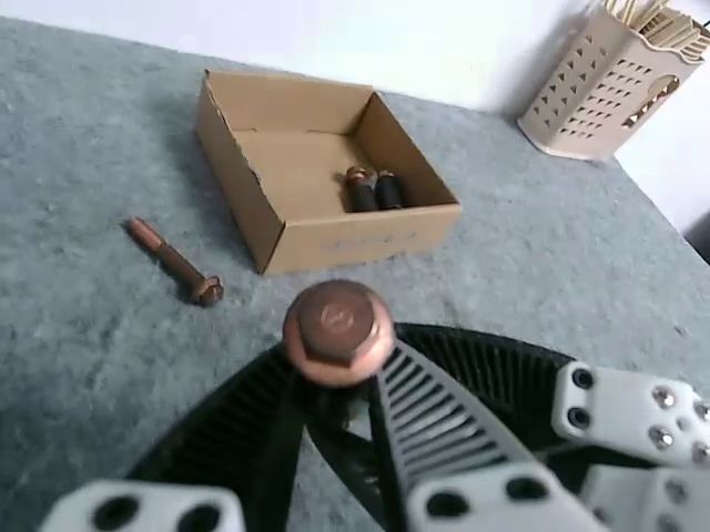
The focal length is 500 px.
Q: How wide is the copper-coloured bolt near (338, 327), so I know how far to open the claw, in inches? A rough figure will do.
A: Best guess: 1 inch.
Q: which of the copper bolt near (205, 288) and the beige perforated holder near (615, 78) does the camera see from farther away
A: I think the beige perforated holder.
